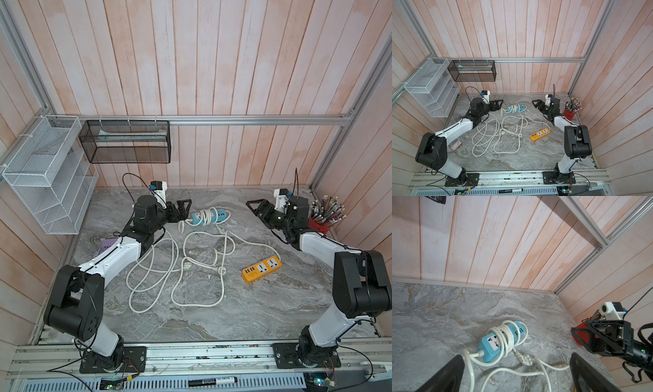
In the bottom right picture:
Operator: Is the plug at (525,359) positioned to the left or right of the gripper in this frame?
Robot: right
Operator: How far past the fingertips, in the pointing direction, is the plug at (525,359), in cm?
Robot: 16.1 cm
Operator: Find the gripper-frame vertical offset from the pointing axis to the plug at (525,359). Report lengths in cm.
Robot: down: 23.2 cm
